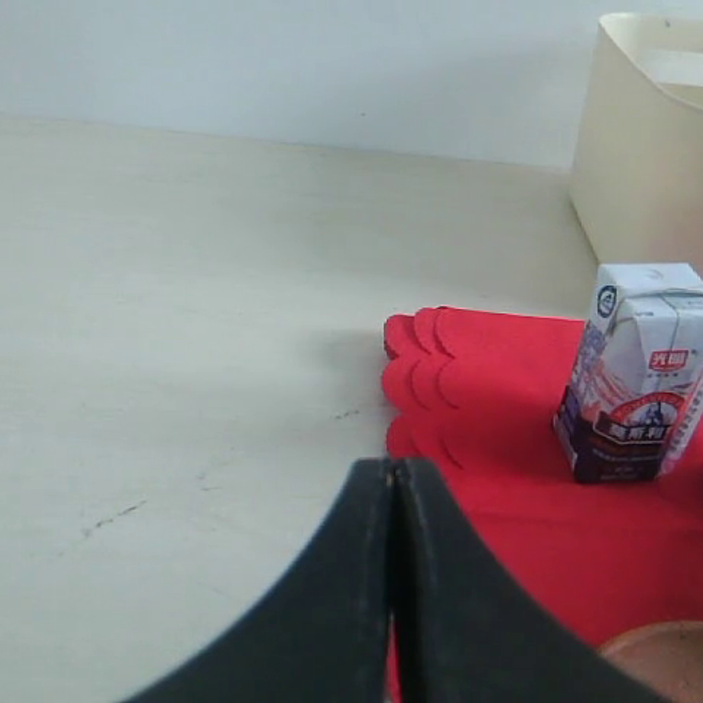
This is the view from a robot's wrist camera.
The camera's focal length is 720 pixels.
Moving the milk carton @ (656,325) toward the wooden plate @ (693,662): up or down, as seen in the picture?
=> down
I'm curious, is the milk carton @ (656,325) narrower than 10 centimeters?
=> yep
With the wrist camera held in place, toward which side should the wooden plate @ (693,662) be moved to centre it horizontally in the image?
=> left
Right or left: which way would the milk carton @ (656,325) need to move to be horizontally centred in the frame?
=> left
